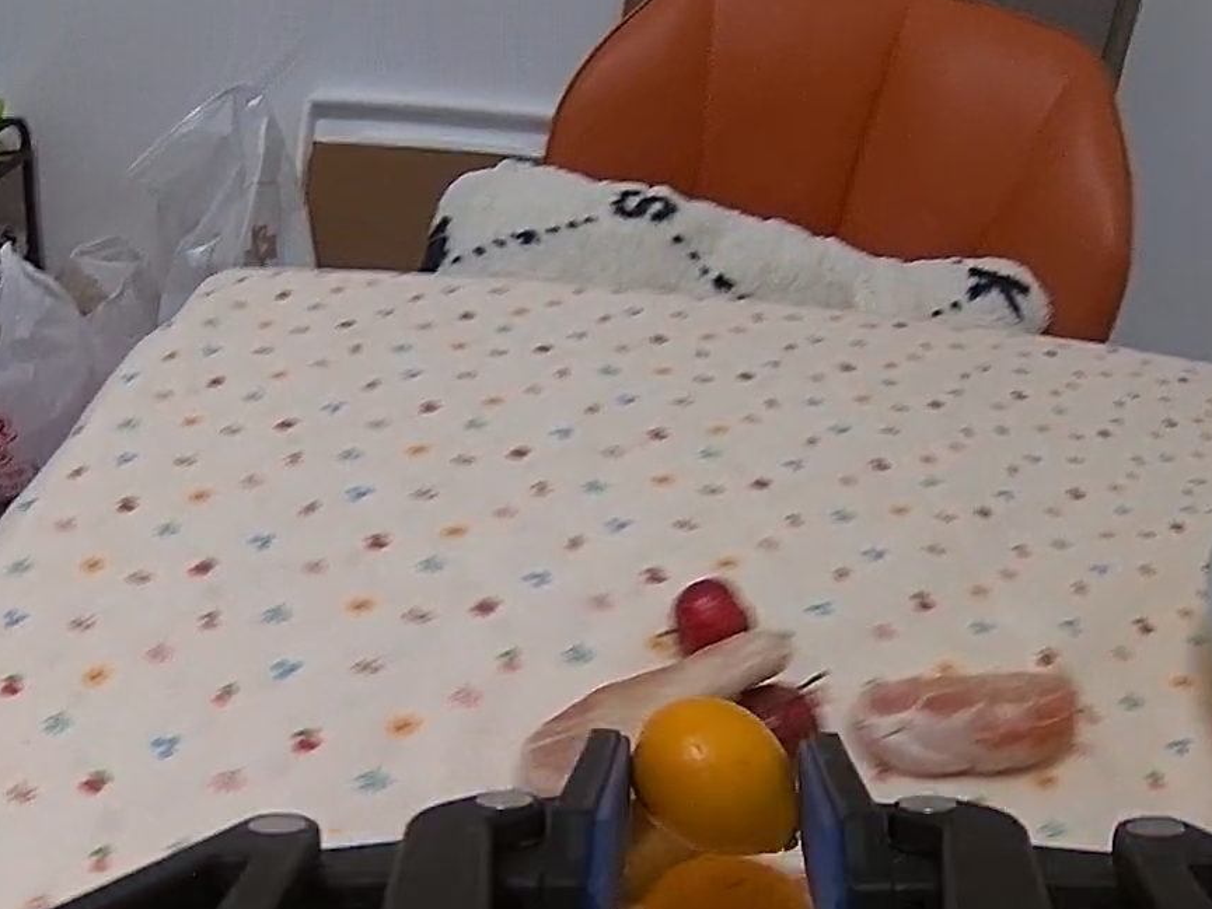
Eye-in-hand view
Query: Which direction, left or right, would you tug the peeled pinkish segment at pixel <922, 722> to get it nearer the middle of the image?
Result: left
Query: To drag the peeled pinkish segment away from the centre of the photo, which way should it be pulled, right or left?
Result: right
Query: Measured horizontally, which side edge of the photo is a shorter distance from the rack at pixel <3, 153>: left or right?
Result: left
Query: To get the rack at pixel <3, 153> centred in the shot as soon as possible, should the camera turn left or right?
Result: left
